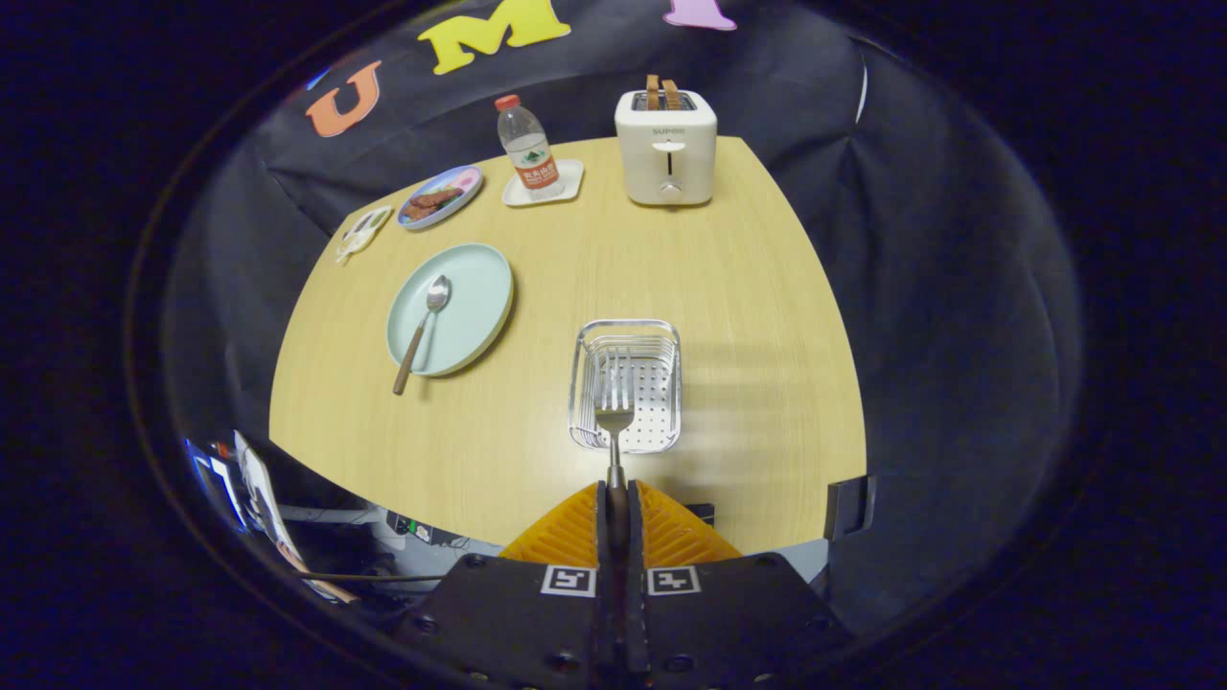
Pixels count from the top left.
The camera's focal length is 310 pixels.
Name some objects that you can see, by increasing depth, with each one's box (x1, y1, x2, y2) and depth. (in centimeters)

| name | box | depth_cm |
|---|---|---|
| white toaster | [614, 90, 717, 205] | 29.5 |
| plastic water bottle | [496, 94, 564, 200] | 29.8 |
| light blue plate | [386, 243, 514, 376] | 36.6 |
| spoon with brown handle | [393, 274, 451, 395] | 37.4 |
| white small tray | [502, 159, 584, 207] | 46.6 |
| light blue plate | [397, 166, 484, 230] | 48.9 |

